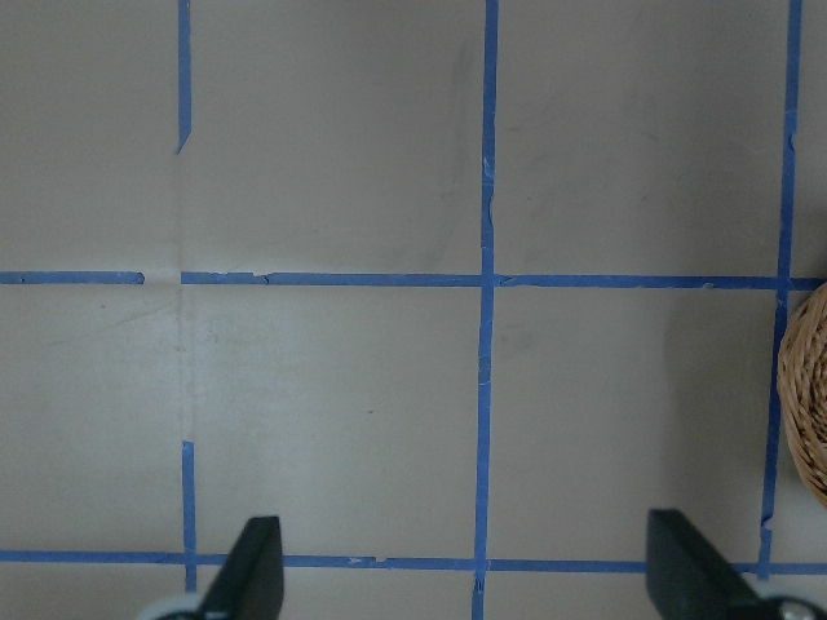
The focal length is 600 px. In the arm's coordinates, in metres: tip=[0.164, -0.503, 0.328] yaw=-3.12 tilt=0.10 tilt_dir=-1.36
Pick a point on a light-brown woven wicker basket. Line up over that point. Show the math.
Light-brown woven wicker basket: at (803, 355)
Going straight down, the gripper lands at: (440, 374)
Offset right in the image ~ 0.248 m
Offset up in the image ~ 0.019 m
Image right, in the arm's axes = (cos(yaw), sin(yaw)) = (cos(-3.12), sin(-3.12)) = (-1.000, -0.022)
Image up, in the arm's axes = (-sin(yaw), cos(yaw)) = (0.022, -1.000)
Move = offset right * image right + offset up * image up = 0.248 * (-1.000, -0.022) + 0.019 * (0.022, -1.000) = (-0.248, -0.024) m
Target = tip + move = (0.164, -0.503) + (-0.248, -0.024) = (-0.084, -0.527) m
Length of the move = sqrt((-0.248)**2 + (-0.024)**2) = 0.249 m
Lined up before moving (within 0.02 m)? 0.249 >= 0.02, so no
